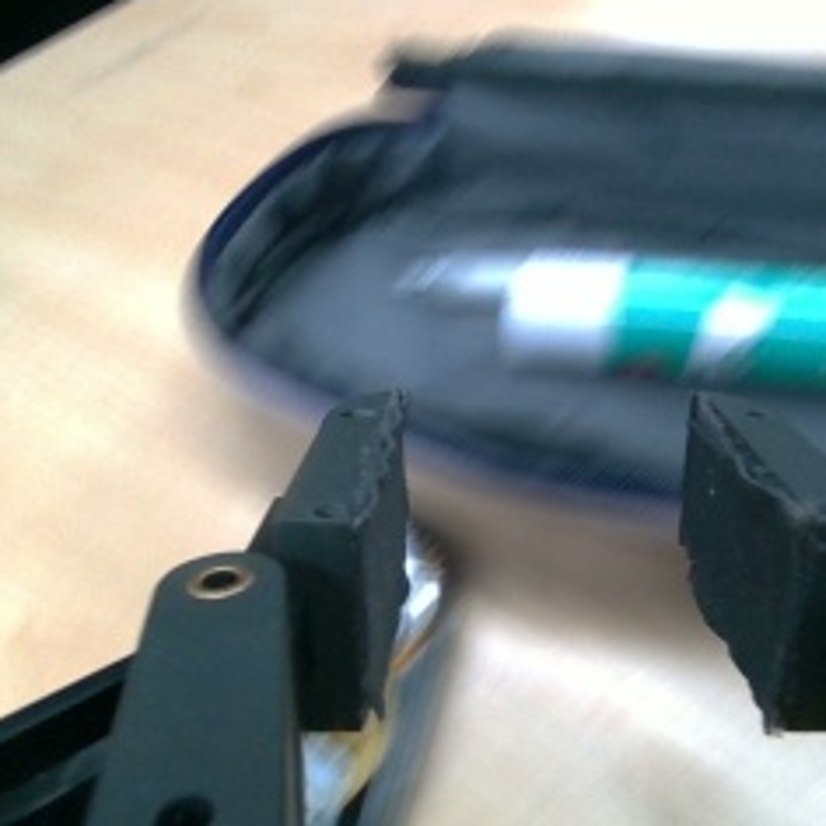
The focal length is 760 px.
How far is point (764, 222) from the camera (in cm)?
21.5
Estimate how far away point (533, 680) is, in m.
0.156
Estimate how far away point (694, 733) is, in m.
0.145
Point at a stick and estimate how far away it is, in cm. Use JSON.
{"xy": [733, 327], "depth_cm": 17.4}
